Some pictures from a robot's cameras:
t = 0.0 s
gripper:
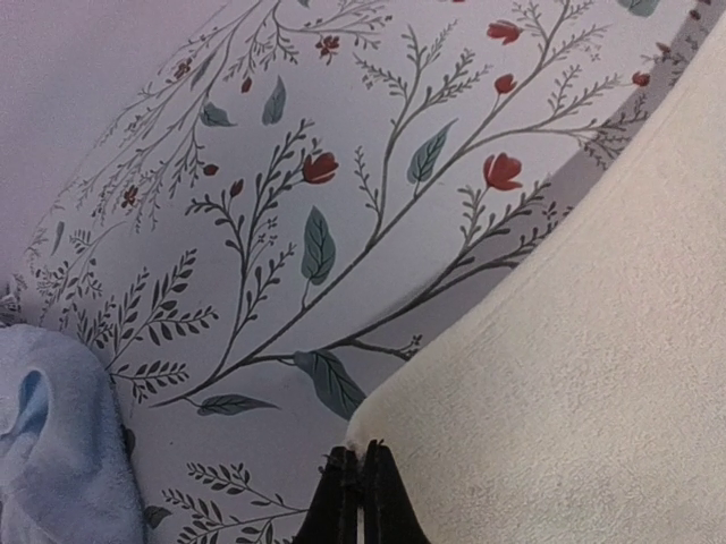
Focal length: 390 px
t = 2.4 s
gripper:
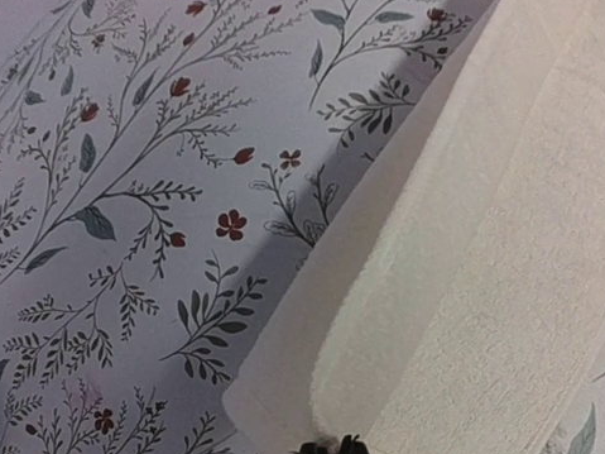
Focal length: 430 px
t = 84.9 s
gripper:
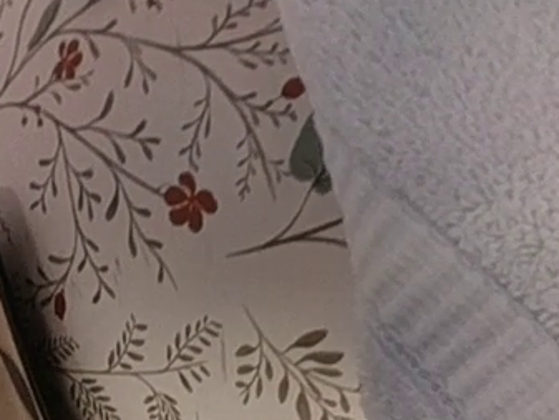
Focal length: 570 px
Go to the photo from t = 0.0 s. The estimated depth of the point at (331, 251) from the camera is 0.147 meters.
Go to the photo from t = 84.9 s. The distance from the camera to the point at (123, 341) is 0.193 meters.
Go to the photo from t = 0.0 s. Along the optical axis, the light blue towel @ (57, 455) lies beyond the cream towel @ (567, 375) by 0.040 meters.
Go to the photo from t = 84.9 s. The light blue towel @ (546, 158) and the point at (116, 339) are 0.153 meters apart.
